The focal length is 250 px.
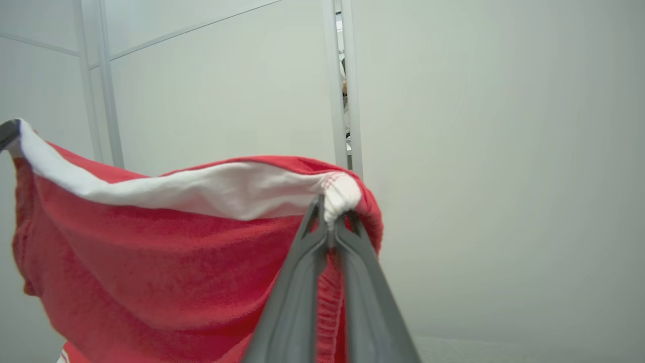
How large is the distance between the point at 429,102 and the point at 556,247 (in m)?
0.50

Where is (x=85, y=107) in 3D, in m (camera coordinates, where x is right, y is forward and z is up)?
(-0.981, 0.991, 0.303)

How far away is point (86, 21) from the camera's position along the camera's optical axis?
96.9 centimetres

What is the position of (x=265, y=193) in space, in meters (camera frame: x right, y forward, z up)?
(-0.026, 0.112, -0.006)

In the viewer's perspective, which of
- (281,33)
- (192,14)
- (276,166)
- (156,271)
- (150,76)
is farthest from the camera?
(150,76)

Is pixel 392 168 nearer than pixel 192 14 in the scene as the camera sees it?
Yes

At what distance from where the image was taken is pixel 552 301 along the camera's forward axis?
63.1cm

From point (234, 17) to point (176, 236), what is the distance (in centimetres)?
91.4

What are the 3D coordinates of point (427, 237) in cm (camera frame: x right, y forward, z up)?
(30.5, 71.6, -16.6)

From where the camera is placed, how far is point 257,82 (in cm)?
82.3

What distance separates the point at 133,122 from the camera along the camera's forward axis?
998 mm

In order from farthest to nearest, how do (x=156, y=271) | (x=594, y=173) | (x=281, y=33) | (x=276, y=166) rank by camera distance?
(x=281, y=33), (x=594, y=173), (x=156, y=271), (x=276, y=166)

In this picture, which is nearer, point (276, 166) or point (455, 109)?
point (276, 166)

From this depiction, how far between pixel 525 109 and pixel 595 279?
18.50 inches

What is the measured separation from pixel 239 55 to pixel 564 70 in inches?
36.14

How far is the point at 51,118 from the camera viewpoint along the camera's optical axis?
32.30 inches

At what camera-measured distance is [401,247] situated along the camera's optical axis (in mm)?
742

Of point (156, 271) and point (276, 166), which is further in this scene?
point (156, 271)

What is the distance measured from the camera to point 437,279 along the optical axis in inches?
28.27

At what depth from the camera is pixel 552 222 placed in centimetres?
61.7

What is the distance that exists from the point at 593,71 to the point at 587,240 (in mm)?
416

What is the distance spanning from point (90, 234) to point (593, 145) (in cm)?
91.8

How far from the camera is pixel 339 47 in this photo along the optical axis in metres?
0.75
